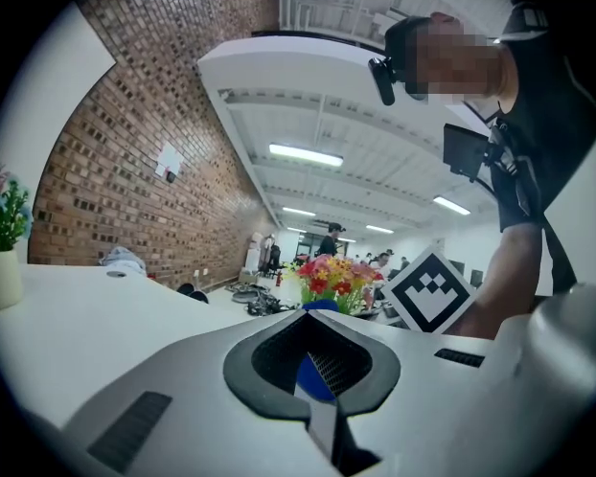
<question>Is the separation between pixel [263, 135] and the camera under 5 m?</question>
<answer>Yes.</answer>
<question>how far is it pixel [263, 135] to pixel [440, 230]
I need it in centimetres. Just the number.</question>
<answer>540.0</answer>
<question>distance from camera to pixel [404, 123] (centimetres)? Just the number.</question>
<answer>137.9</answer>
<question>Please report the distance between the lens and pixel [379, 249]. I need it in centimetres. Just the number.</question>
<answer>480.4</answer>
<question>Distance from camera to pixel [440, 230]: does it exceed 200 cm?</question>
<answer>Yes.</answer>
